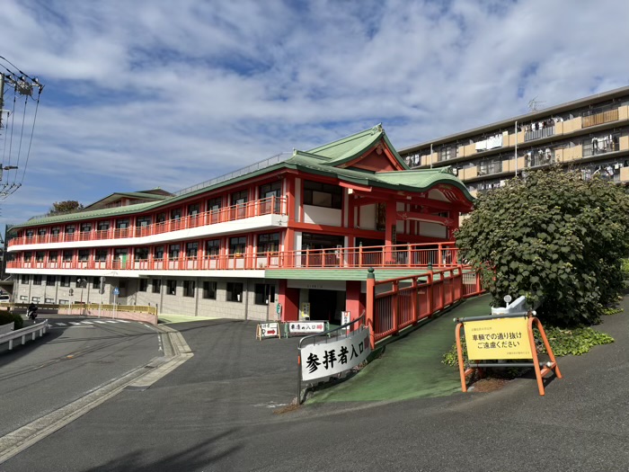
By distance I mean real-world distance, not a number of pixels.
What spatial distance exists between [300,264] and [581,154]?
30384mm

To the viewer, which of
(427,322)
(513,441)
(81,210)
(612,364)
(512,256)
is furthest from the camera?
(81,210)

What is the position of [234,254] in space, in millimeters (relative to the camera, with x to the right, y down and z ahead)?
(-5254, 1247, 28891)

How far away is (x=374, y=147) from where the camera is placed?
30250 millimetres

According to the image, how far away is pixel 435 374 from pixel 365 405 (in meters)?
1.89

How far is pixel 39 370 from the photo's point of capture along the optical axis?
14.5 m

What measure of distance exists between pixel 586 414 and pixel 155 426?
23.2ft

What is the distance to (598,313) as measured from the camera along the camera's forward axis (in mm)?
10070

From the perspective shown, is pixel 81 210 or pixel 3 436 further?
pixel 81 210

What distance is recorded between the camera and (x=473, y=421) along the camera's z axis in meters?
5.87

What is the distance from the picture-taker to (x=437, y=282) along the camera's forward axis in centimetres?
1412

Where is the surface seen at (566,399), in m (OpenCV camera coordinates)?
(3.52, 2.28, 6.11)

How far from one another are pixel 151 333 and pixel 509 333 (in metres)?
22.7

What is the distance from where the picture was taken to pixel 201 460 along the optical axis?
6.22 m

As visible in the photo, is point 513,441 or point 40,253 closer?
point 513,441

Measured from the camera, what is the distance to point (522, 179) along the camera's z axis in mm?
10891

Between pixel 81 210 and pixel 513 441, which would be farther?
pixel 81 210

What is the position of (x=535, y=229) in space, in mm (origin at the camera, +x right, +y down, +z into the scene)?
(4503, -128, 8891)

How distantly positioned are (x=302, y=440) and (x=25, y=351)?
17.7 metres

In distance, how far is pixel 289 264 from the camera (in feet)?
81.8

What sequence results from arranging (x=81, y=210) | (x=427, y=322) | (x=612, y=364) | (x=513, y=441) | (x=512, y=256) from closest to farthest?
(x=513, y=441) < (x=612, y=364) < (x=512, y=256) < (x=427, y=322) < (x=81, y=210)

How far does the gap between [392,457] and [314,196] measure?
22591mm

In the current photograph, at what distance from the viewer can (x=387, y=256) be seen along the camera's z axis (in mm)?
19125
